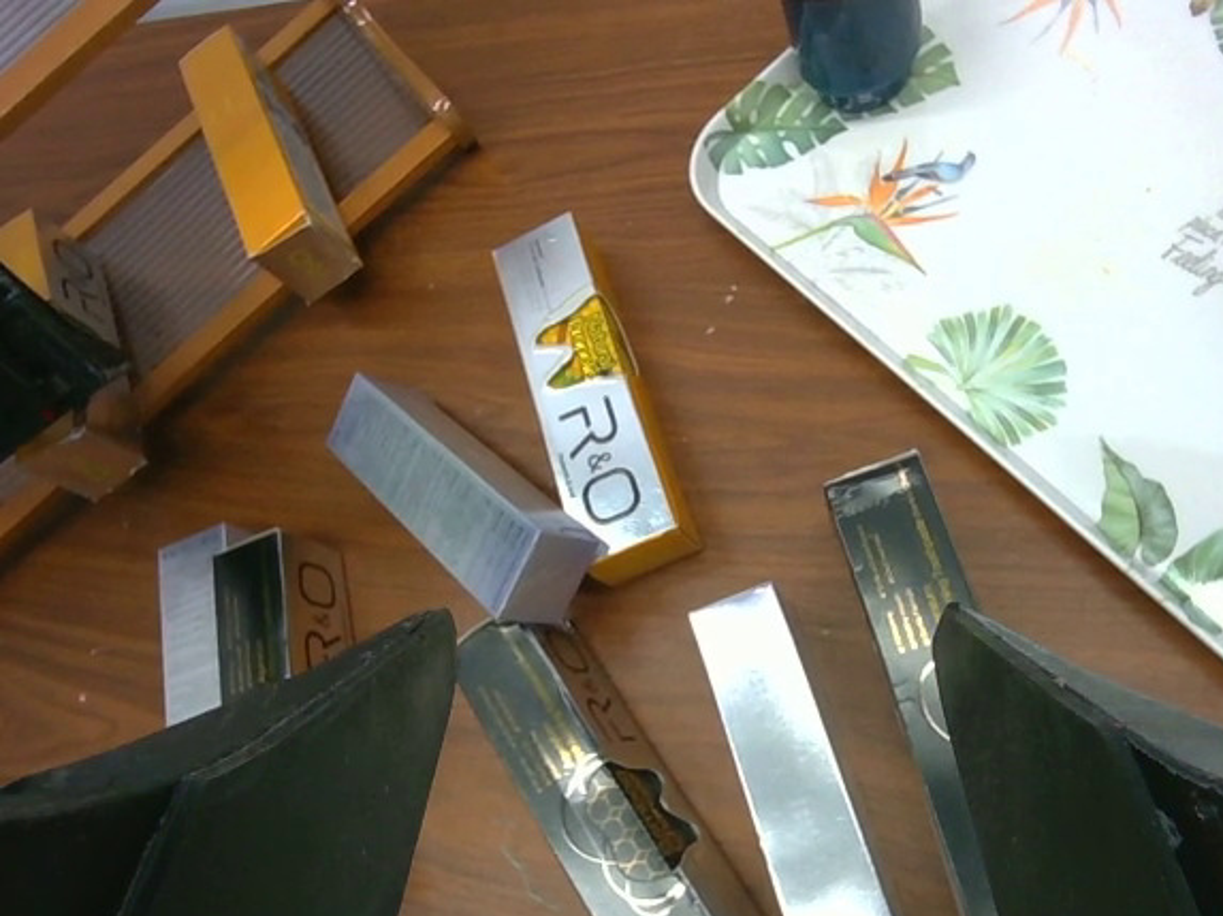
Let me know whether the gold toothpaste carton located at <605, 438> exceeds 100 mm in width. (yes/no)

No.

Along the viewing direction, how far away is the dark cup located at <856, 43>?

That's 0.398 m.

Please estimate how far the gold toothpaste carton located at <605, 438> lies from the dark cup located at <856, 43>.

Just about 0.225 m.

